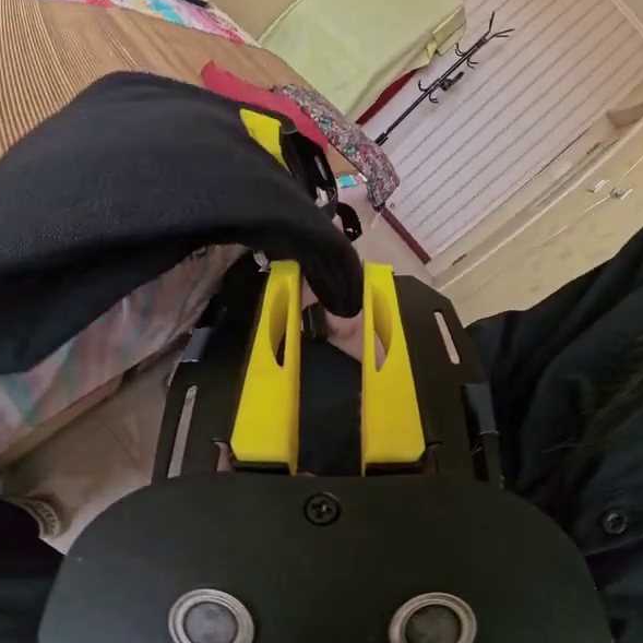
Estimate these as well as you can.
farther from camera: the spot at (473, 198) or the spot at (493, 133)? Format: JSON
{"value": "spot at (473, 198)"}
farther from camera: the spot at (492, 82) or the spot at (420, 295)? Format: JSON
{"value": "spot at (492, 82)"}
farther from camera: the spot at (501, 93) or the spot at (392, 30)? Format: JSON
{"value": "spot at (501, 93)"}
depth of the spot at (364, 76)
(in metres) No need to be exact. Format: JSON
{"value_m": 1.6}
How much is the distance from the spot at (492, 82) to the spot at (364, 76)? (in metres) No need to be exact. Format: JSON
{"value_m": 1.0}
Give an estimate of the distance between the spot at (493, 133) and the spot at (501, 93). (in metres) No need to be exact. Format: JSON
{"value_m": 0.3}
